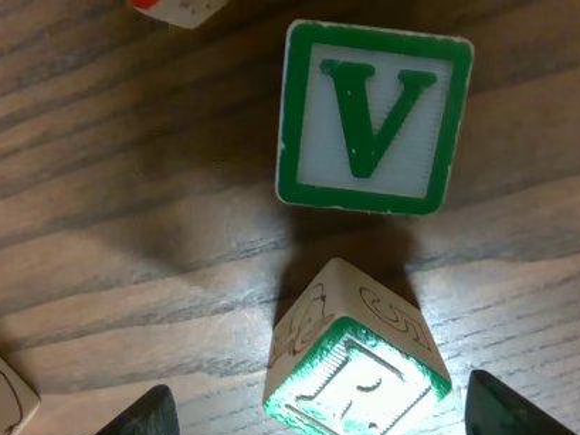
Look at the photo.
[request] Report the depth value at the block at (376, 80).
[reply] 0.07 m
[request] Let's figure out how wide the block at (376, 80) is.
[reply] 0.03 m
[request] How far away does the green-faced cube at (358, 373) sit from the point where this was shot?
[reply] 0.09 m
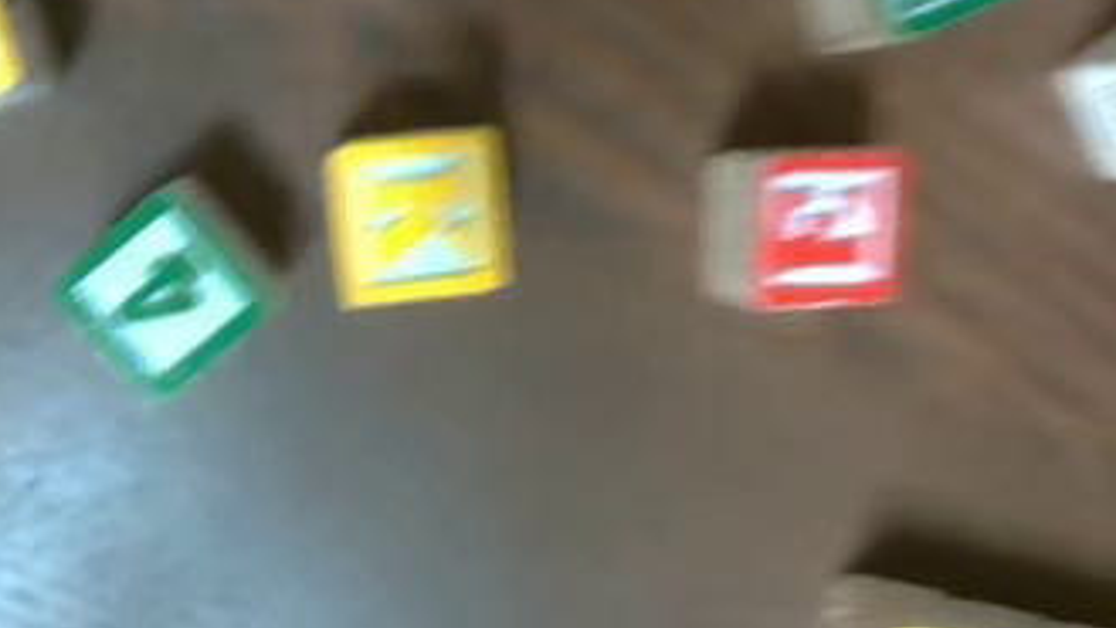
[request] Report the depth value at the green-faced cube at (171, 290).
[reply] 0.20 m
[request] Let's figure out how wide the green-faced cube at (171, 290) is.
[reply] 0.03 m
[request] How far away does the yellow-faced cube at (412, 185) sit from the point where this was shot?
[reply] 0.21 m
